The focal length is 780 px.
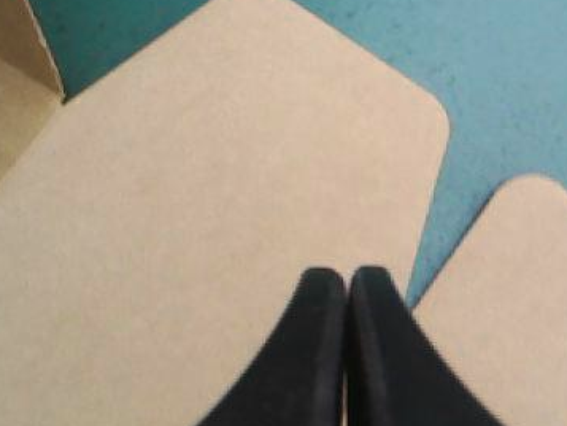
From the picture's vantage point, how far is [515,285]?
14.28 inches

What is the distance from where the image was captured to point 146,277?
36.6cm

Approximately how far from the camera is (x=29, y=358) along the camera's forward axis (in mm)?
363

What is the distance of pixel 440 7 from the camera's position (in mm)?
379

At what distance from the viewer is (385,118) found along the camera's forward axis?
0.373m

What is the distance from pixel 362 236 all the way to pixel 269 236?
4.3 cm

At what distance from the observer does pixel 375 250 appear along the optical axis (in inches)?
14.40

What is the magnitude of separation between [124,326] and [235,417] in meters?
0.291

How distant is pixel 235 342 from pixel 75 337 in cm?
7.0

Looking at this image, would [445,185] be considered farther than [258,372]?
Yes

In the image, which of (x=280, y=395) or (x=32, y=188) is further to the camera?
(x=32, y=188)

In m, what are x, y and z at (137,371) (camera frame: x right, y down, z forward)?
(-0.063, 0.068, 0.362)

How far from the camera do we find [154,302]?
0.365m

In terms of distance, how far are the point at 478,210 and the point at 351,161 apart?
6.4 cm

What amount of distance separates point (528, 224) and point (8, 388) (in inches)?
9.55

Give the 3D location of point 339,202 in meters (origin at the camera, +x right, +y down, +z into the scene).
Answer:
(0.026, -0.005, 0.369)

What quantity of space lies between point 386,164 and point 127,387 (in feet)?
0.498

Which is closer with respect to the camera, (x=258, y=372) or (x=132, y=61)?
(x=258, y=372)

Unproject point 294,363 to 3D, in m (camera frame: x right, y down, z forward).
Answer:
(0.001, 0.017, 0.092)

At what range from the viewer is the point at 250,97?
0.375 metres

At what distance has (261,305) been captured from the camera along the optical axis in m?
0.364
